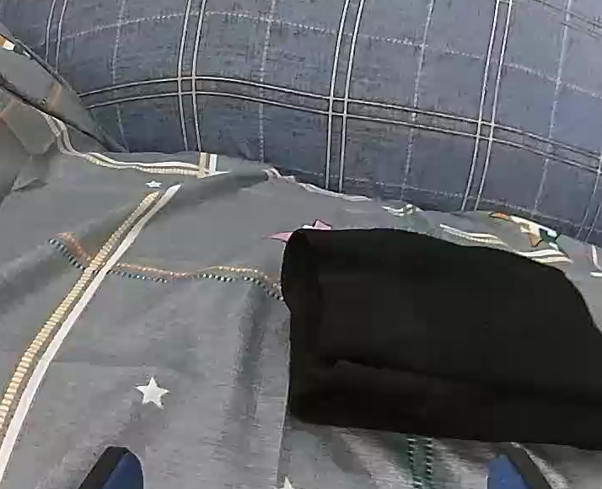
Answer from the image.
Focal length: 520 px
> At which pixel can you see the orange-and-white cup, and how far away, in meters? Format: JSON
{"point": null, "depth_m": null}
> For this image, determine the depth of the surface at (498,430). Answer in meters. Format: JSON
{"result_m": 0.242}
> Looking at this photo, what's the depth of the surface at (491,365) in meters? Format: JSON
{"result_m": 0.239}
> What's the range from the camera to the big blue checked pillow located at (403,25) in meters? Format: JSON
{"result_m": 0.495}
